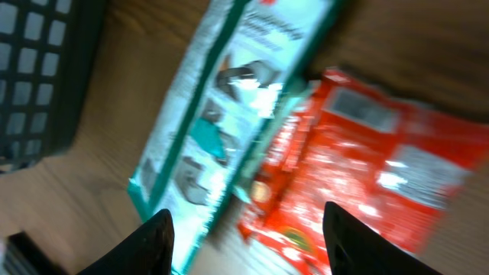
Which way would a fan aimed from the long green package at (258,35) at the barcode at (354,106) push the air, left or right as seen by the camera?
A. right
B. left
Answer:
A
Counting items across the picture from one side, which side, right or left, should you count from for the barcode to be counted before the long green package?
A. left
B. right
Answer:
B
